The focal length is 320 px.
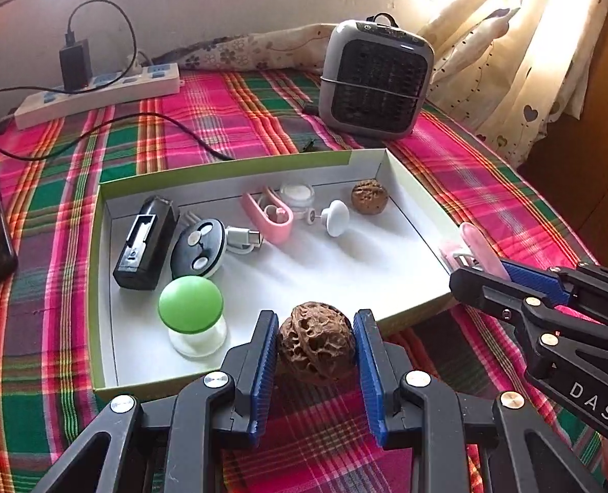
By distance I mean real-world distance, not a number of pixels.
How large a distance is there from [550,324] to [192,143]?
0.316 metres

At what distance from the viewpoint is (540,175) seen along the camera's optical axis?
815mm

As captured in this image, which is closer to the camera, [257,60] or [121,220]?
[121,220]

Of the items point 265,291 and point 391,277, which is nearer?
point 265,291

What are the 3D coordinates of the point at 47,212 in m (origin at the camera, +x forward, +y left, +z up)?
(0.203, 0.220, 0.027)

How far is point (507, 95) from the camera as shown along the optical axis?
661mm

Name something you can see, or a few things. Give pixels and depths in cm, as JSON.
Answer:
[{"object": "pink clip", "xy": [271, 214], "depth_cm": 22.8}, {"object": "brown walnut", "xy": [316, 344], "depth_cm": 10.4}, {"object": "grey heater", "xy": [374, 78], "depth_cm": 29.5}, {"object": "power strip", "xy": [100, 93], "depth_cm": 31.7}, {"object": "shallow white tray", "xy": [264, 163], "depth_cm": 23.2}, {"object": "white knob", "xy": [334, 216], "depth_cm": 21.9}]

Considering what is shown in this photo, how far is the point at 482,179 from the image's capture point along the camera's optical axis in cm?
34.8

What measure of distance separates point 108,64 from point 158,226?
1.368 feet

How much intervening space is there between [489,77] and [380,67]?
0.549 m

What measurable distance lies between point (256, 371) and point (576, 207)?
111.0 centimetres

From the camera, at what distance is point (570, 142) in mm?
690

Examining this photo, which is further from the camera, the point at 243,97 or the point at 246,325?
the point at 243,97

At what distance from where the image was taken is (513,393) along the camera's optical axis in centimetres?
6.3

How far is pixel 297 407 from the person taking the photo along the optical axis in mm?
152

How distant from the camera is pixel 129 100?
34.3 centimetres

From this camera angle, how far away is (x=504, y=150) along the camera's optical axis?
0.794 meters

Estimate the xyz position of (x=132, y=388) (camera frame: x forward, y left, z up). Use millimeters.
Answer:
(110, 73, -61)
